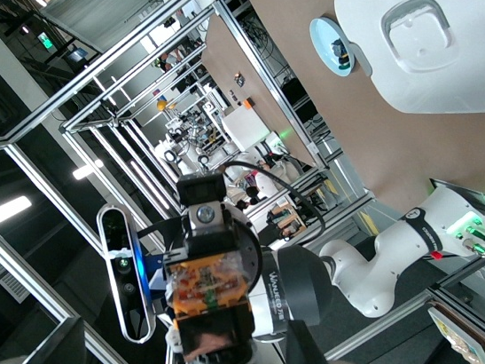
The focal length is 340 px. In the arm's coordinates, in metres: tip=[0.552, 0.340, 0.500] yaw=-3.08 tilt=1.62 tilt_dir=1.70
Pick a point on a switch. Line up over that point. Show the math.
Switch: at (207, 288)
Spot straight below the gripper: (188, 327)
Offset right in the image ≈ -0.014 m, after correcting for the viewing angle (in raw pixels, the point is right of the landing spot)
Offset up in the image ≈ 0.009 m
Image right, in the arm's axes = (cos(yaw), sin(yaw)) = (cos(-3.08), sin(-3.08)) = (-0.998, -0.062)
Image up, in the arm's axes = (-sin(yaw), cos(yaw)) = (0.062, -0.998)
Move = offset right × image right + offset up × image up = -0.014 × (-0.998, -0.062) + 0.009 × (0.062, -0.998) = (0.015, -0.008) m
Goal = tip + move = (0.552, 0.340) + (0.015, -0.008) = (0.567, 0.332) m
Length of the move = √(0.015² + (-0.008)²) = 0.017 m
Lined up before the move (within 0.02 m)? 0.017 < 0.02, so yes
